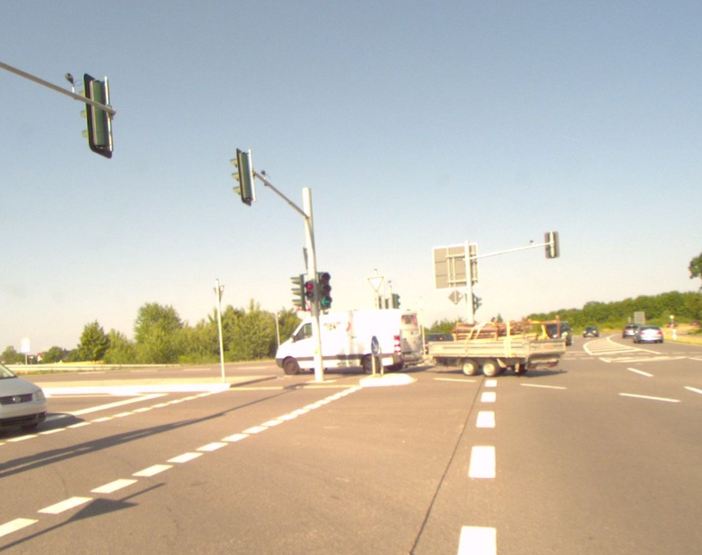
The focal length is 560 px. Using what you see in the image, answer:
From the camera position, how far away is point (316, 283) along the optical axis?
17528 mm

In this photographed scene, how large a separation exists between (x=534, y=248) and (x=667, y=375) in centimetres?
1327

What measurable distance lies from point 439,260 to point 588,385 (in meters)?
17.0

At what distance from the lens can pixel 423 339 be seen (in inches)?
782

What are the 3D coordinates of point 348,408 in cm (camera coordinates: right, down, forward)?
(-11, 283, 1189)

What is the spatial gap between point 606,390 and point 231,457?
997 cm

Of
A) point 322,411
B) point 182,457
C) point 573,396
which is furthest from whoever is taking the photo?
point 573,396

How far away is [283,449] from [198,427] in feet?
9.69

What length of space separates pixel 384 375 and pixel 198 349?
107ft

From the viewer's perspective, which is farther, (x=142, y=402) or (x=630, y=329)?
(x=630, y=329)

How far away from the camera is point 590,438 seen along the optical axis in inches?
322

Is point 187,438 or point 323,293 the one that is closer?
point 187,438

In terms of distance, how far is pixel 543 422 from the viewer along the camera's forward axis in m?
9.57

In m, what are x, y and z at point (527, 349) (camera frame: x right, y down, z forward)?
(4.69, 2.03, 15.74)

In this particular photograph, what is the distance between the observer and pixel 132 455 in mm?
7835

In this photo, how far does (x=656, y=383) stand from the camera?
15.0 metres

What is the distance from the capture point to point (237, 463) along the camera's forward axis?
711 centimetres

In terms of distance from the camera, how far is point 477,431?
29.3ft

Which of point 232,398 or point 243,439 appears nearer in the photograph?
point 243,439

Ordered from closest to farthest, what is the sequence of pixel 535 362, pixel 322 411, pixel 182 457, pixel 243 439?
1. pixel 182 457
2. pixel 243 439
3. pixel 322 411
4. pixel 535 362

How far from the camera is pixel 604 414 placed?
33.2 feet

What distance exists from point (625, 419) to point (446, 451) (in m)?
3.86

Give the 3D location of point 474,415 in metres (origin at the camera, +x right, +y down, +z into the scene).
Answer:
(2.22, 2.58, 10.50)
